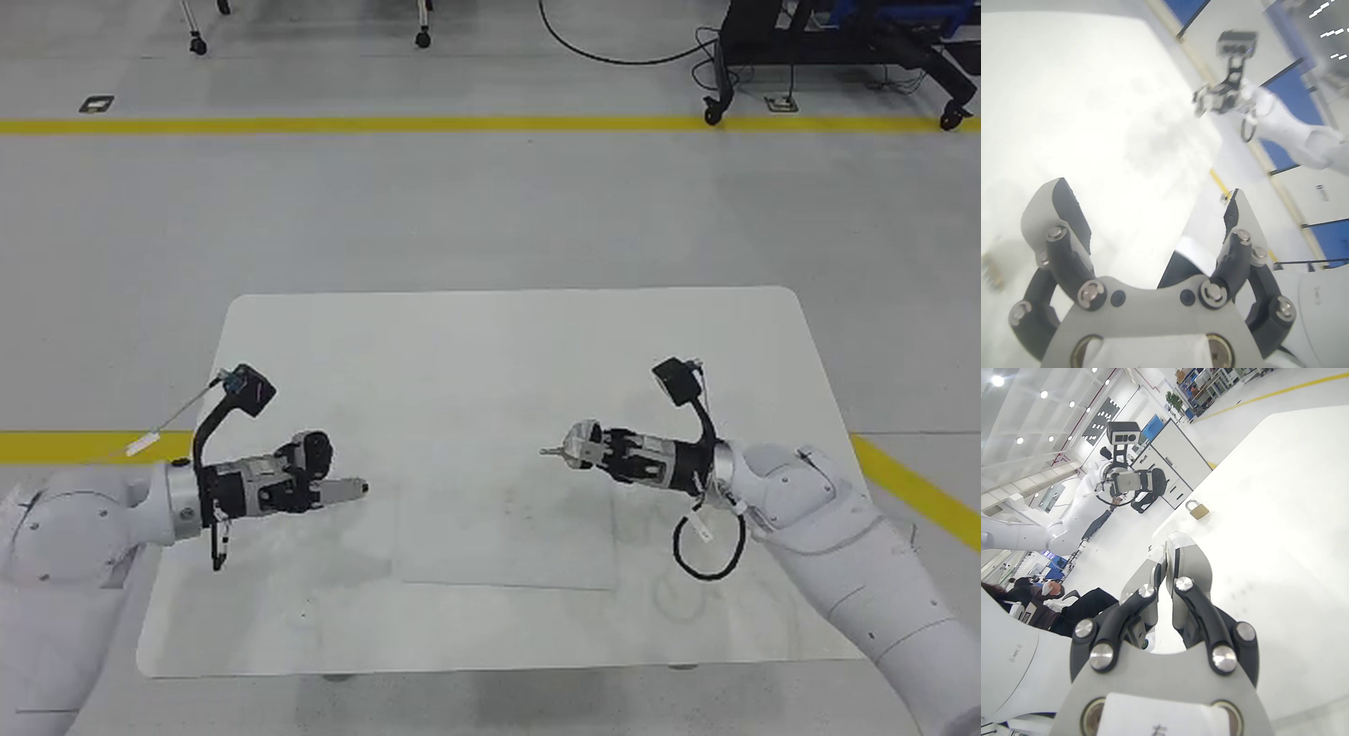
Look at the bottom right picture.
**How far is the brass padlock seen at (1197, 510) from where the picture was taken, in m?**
Roughly 0.47 metres from the viewpoint.

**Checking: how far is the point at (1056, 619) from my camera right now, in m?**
That's 1.28 metres.

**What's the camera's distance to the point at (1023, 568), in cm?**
It's about 411 centimetres away.

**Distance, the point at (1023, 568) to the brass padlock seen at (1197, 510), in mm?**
It's about 5375 millimetres.

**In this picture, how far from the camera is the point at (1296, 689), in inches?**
Maybe 6 inches.

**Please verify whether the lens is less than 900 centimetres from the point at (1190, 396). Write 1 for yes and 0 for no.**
1

